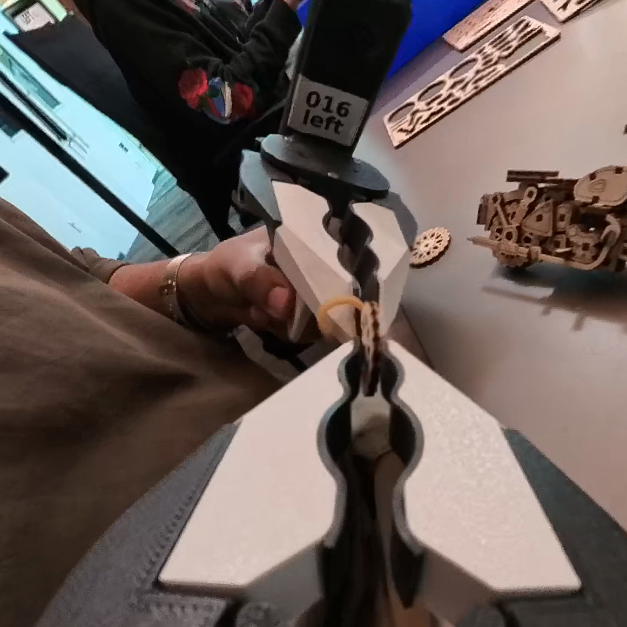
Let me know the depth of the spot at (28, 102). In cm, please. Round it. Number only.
77
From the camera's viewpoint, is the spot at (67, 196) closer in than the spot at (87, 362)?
No.
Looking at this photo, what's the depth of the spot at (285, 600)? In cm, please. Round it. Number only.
6
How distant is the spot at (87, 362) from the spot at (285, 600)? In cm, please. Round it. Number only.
22
